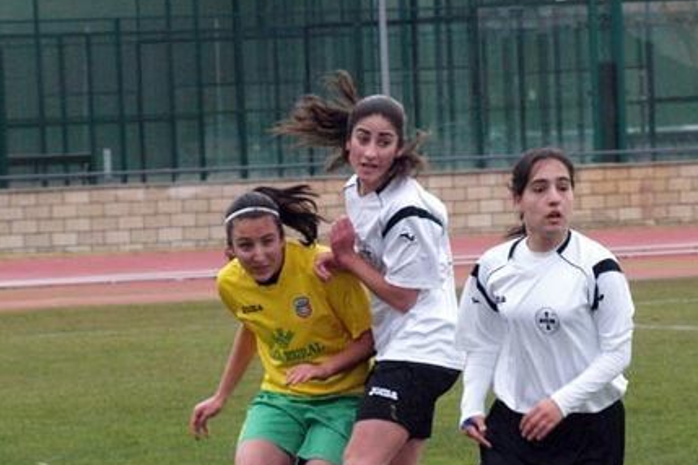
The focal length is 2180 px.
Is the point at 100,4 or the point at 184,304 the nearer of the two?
the point at 184,304

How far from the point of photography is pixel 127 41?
37.7 metres

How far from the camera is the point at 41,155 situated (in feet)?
123

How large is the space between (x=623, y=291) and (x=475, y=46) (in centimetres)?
3098

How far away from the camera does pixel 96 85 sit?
37.7 m

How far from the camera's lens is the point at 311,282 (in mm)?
7188

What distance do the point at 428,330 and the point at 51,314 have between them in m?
15.7

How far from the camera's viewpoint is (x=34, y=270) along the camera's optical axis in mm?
30130

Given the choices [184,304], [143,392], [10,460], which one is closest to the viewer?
[10,460]

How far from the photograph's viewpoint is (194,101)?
3789cm

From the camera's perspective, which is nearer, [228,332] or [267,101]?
[228,332]

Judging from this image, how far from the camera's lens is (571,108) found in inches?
1489

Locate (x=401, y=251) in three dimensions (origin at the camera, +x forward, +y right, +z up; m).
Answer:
(7.03, 0.17, -0.06)

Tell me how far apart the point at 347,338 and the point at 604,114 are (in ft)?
101

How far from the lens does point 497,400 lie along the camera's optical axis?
676 centimetres

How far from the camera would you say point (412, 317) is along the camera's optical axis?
708cm

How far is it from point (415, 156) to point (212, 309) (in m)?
15.2

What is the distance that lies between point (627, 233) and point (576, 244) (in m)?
27.0

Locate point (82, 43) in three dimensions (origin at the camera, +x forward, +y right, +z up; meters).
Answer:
(37.50, -4.57, 3.24)

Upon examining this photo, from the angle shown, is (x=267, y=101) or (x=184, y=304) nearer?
(x=184, y=304)

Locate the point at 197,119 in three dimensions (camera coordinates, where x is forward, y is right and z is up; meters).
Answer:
(37.57, -2.60, 1.94)

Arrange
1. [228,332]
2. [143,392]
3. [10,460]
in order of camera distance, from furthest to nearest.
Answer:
[228,332]
[143,392]
[10,460]

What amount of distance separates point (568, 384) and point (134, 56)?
31.7 meters
